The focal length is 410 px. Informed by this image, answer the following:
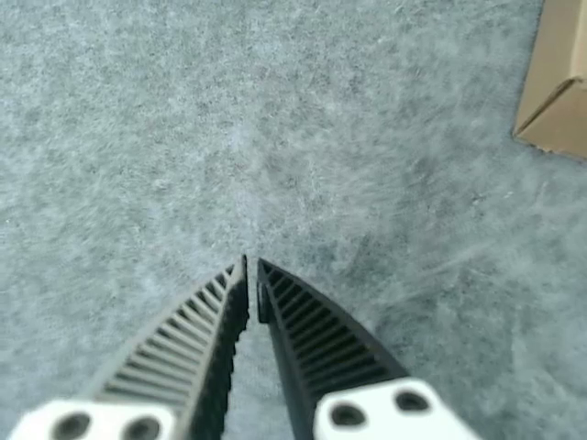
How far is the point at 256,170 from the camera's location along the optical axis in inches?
7.19

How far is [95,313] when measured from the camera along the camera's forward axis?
166 mm

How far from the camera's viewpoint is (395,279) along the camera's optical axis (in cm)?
16.5

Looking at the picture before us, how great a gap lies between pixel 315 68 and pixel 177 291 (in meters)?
0.12

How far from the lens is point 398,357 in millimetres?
155

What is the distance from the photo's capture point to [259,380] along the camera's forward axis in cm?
15.5

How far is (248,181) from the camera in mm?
181

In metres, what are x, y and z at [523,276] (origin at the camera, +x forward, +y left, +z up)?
(0.163, -0.090, -0.022)

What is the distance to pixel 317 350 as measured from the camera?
3.58 inches

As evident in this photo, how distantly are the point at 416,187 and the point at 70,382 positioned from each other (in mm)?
159

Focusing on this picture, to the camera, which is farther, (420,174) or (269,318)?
(420,174)

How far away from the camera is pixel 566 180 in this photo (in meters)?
0.17

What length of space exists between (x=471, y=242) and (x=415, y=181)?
3.4 cm

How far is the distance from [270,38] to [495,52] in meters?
0.11

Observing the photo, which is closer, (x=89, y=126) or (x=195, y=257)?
(x=195, y=257)

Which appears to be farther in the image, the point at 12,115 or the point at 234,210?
the point at 12,115

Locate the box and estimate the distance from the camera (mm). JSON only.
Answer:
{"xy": [555, 92], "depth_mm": 149}

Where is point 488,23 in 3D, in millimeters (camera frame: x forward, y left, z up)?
(203, -95, 97)
